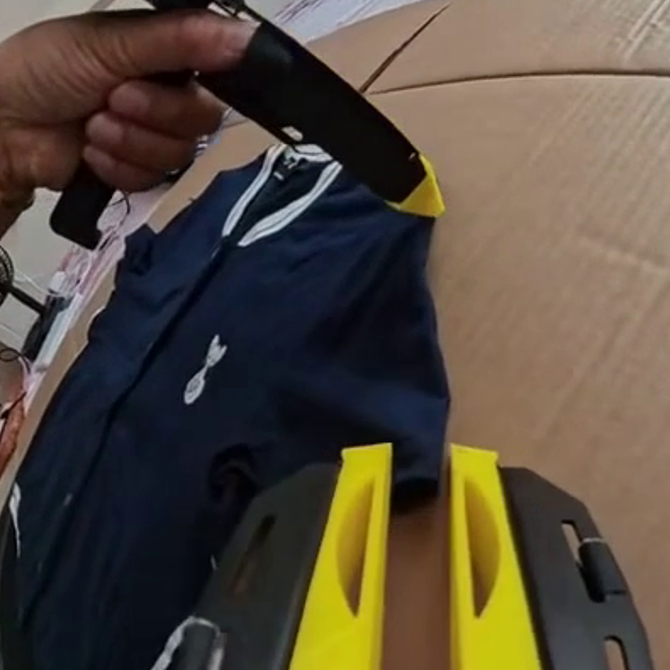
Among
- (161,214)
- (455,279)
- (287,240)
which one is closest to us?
(455,279)

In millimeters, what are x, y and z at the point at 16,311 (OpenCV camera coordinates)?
(-1574, -200, 2159)

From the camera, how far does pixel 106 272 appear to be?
1653 millimetres

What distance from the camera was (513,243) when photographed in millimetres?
383

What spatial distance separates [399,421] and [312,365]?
0.139 m

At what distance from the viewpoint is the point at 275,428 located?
1.415 feet

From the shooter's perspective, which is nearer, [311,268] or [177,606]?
[177,606]

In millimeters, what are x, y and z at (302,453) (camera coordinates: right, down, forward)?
(-27, 92, 374)

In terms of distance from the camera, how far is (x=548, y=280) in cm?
33.5

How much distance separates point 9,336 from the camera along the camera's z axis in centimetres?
218.7

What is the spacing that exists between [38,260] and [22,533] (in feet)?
6.231

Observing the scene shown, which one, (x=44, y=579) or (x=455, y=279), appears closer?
(x=455, y=279)

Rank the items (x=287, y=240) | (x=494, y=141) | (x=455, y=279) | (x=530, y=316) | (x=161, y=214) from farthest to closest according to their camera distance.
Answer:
(x=161, y=214) > (x=287, y=240) > (x=494, y=141) > (x=455, y=279) > (x=530, y=316)

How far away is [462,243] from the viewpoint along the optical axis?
42.4cm

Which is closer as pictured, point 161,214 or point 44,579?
point 44,579

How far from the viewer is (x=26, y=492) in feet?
3.225

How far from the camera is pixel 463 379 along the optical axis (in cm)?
33.5

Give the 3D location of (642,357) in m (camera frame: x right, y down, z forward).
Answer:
(0.184, 0.005, 0.253)

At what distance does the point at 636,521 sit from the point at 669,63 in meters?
0.477

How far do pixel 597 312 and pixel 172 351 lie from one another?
1.926 ft

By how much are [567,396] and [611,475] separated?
0.202 feet

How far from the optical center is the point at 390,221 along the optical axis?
499mm
